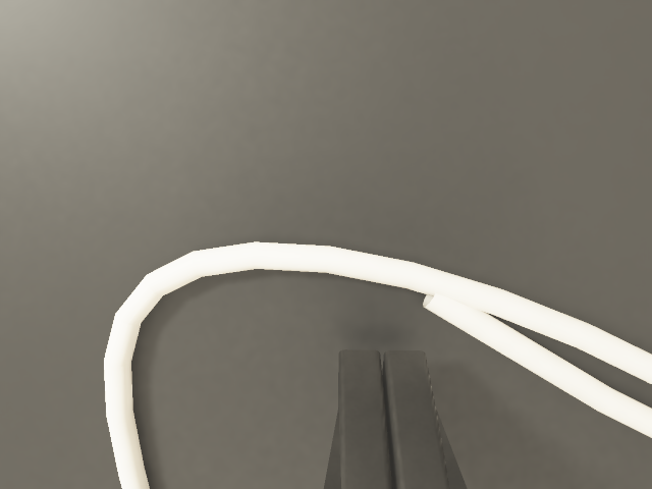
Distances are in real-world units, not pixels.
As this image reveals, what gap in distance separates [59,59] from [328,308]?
0.271 feet

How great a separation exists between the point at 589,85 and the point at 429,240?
47 mm

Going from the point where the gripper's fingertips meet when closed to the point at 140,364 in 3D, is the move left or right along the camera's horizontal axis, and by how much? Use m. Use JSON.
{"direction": "left", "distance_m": 0.058}

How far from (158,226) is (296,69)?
48 millimetres

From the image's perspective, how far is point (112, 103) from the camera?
11.9cm

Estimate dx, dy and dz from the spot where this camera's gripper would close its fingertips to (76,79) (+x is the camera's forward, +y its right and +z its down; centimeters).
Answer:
(0.1, -6.8, -6.4)

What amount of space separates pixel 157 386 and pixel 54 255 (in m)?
0.04

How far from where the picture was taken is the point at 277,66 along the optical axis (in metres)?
0.12

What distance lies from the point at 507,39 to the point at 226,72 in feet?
0.20

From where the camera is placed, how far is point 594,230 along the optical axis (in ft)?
0.39

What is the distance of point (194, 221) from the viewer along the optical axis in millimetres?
123

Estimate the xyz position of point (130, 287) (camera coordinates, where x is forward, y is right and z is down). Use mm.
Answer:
(127, -47, 10)

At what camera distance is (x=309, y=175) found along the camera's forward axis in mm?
120

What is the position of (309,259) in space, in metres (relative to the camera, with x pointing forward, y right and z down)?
(0.117, -0.004, 0.003)

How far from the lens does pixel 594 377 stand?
12.5 centimetres

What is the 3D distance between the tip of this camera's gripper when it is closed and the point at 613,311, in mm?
56

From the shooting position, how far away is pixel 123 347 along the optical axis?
124 mm

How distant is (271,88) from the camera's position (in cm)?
11.7

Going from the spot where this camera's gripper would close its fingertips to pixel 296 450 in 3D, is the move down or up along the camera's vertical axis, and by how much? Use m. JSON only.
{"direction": "down", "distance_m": 0.025}

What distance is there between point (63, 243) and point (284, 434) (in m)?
0.07

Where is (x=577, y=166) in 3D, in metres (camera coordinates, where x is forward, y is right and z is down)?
(0.117, 0.055, -0.017)

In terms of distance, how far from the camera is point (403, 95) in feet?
0.38
